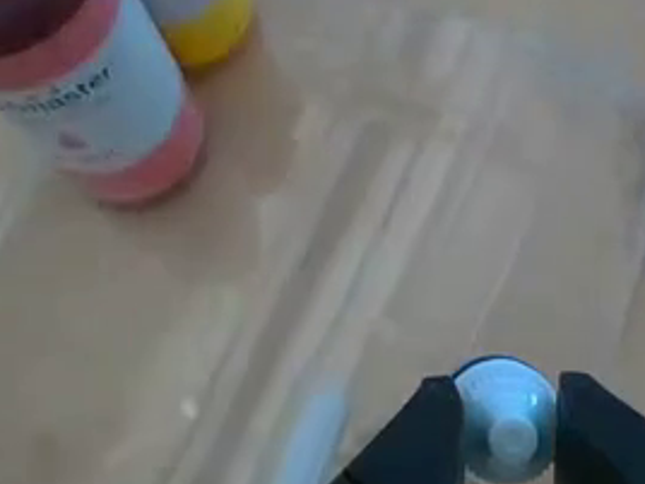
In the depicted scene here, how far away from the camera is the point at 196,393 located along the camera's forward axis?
182 mm

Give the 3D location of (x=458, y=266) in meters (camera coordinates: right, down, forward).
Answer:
(0.032, 0.006, 0.182)

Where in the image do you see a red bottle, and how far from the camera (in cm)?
[18, 10], 12.2 cm

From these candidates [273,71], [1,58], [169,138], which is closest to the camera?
[1,58]

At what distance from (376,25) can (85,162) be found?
0.081 metres

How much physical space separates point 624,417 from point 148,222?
136mm

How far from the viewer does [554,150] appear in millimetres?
185

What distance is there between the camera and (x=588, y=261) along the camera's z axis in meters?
0.178

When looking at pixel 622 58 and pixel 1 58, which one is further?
pixel 622 58

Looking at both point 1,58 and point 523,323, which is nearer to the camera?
point 1,58

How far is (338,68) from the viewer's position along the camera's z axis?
0.197 meters

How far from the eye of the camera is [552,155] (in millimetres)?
185

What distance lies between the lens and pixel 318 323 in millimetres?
184

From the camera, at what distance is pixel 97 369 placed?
186 millimetres

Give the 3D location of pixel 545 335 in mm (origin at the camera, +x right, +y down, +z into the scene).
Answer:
(52, 22, 176)

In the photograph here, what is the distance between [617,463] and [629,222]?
0.118 meters

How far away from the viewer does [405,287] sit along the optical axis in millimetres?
183
